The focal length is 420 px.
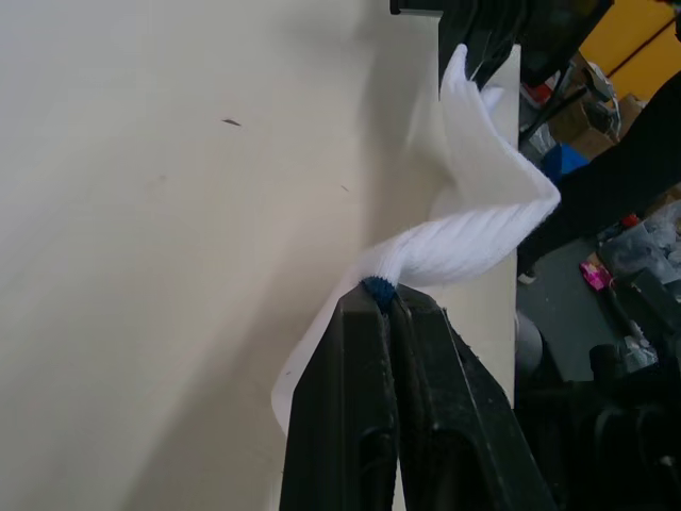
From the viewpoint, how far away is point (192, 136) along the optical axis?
0.533ft

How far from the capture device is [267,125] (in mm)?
187

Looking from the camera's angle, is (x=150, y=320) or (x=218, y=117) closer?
(x=150, y=320)

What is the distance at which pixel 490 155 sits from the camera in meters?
0.151

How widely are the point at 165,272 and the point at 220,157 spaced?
0.057 meters

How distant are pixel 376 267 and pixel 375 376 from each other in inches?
1.37

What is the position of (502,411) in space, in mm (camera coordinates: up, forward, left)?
(-23, 61, -24)

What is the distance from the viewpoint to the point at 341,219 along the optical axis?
0.574ft

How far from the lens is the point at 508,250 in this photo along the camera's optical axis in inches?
4.41

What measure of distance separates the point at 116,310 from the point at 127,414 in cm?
2.8

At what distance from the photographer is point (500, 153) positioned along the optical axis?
0.482 ft

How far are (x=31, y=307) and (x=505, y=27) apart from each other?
0.200m

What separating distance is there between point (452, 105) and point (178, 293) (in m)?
0.131

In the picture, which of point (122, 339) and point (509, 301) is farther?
point (509, 301)

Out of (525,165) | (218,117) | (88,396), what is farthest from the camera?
(218,117)

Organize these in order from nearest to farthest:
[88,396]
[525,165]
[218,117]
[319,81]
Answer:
[88,396] < [525,165] < [218,117] < [319,81]

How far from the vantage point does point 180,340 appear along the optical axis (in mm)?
119

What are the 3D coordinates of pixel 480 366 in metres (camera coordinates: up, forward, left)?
(-0.018, 0.068, -0.023)

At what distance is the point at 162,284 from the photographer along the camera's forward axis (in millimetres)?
125

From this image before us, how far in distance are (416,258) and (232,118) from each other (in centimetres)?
11.8

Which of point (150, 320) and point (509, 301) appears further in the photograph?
point (509, 301)

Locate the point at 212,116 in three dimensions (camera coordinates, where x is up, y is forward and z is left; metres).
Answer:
(0.058, 0.174, 0.053)

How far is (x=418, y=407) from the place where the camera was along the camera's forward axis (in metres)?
0.061
